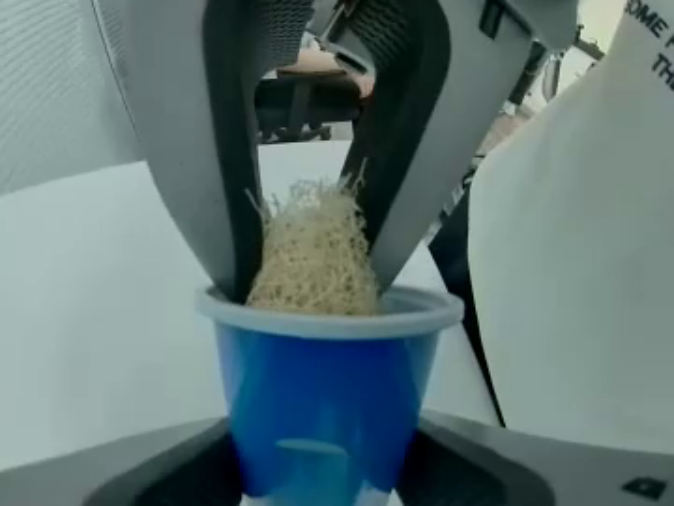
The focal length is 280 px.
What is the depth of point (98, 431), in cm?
15.8
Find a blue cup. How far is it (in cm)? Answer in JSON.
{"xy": [324, 396], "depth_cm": 6.3}
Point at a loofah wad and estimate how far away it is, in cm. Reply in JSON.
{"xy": [317, 268], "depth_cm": 6.5}
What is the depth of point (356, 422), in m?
0.066
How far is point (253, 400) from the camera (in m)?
0.071
